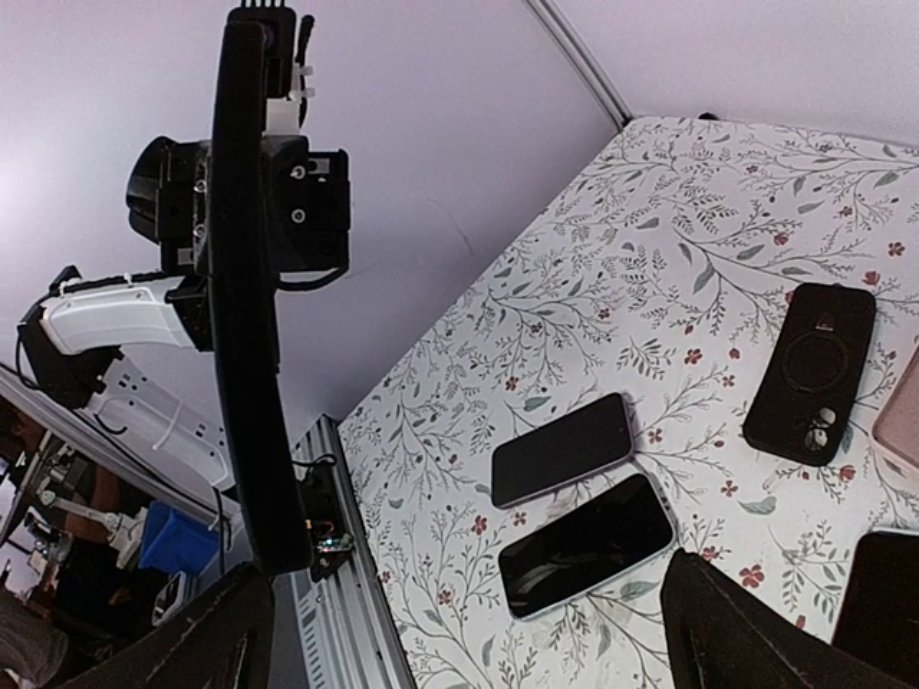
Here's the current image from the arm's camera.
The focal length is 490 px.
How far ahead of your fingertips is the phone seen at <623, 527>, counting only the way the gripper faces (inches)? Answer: 7.2 in
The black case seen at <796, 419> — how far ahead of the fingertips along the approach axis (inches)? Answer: 6.7 in
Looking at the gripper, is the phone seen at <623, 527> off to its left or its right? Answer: Right
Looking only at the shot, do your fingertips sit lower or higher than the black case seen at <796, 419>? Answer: Lower
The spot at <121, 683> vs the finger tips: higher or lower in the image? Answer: Lower
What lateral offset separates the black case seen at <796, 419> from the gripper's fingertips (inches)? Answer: Right by 9.2 in
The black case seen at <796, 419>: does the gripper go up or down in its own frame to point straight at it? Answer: Down
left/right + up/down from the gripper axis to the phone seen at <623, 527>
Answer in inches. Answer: Right by 4.8 in, down by 7.2 in
